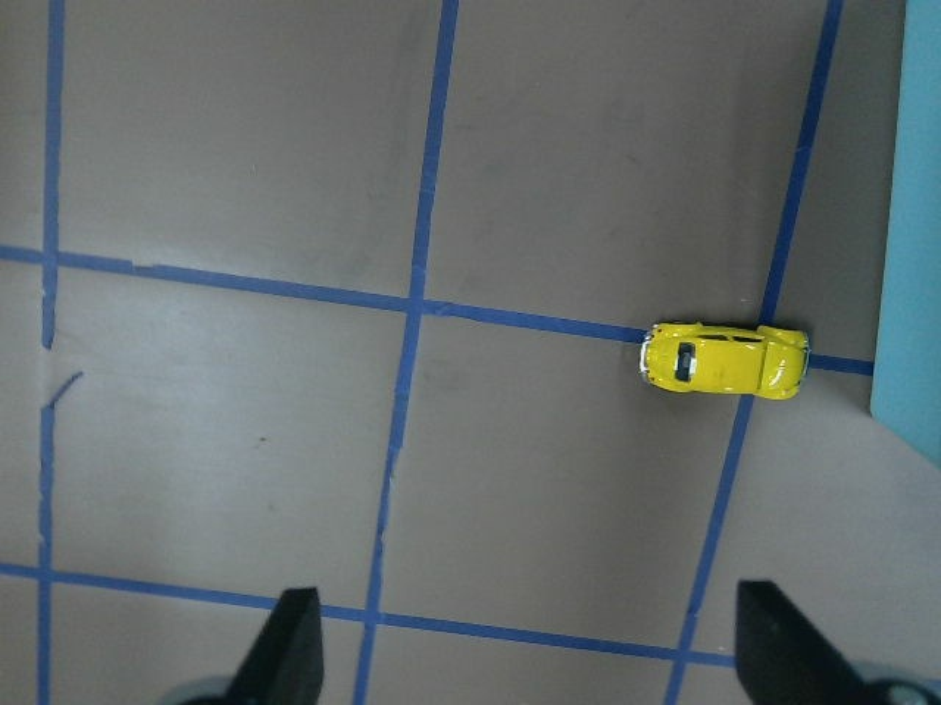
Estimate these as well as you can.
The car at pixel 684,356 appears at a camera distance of 441 mm.
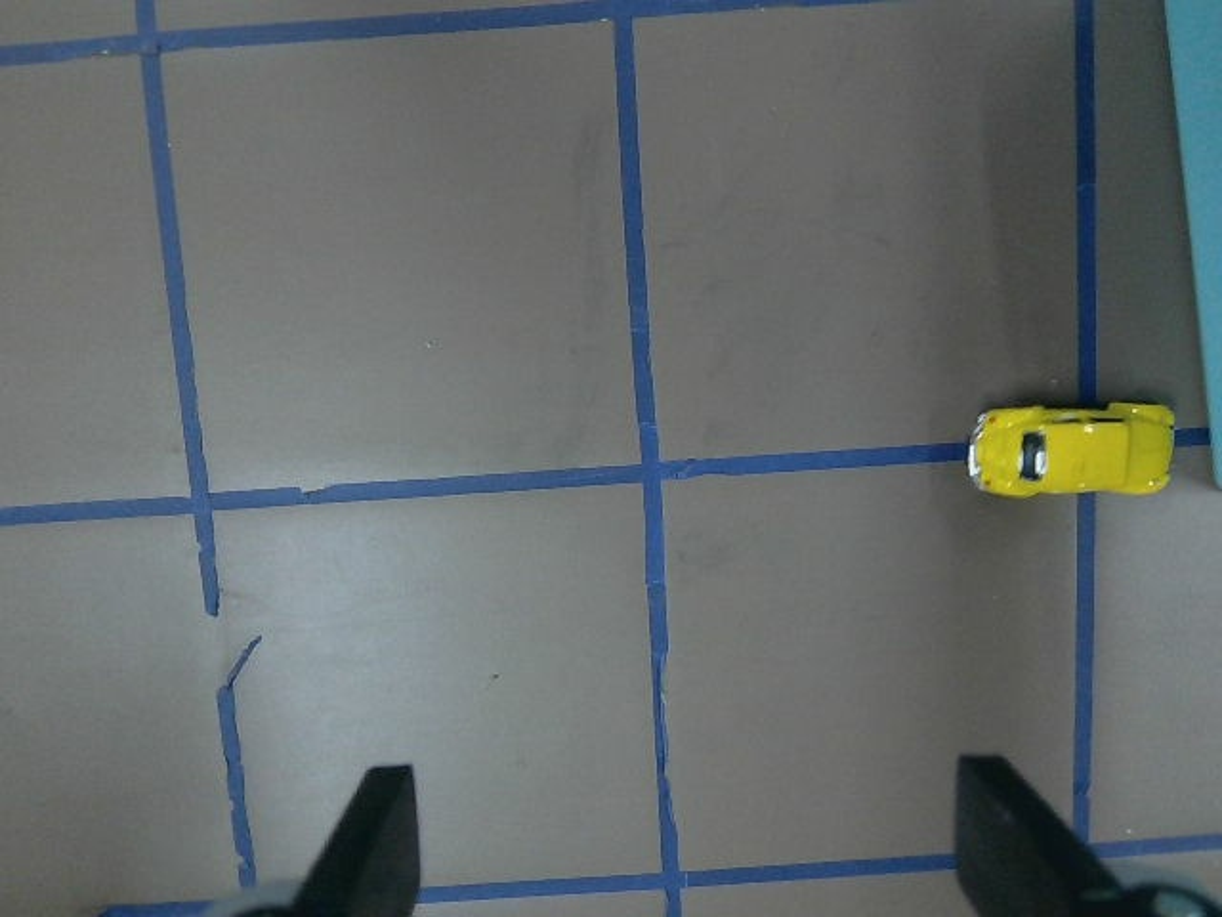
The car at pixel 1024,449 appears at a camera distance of 447 mm.
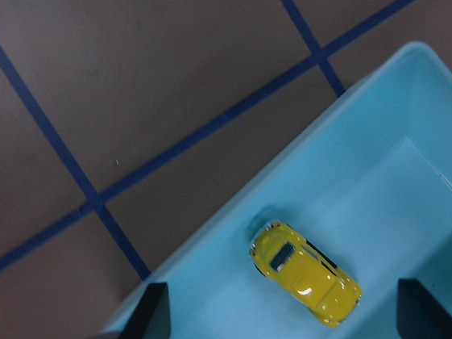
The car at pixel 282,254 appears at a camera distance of 315 mm.
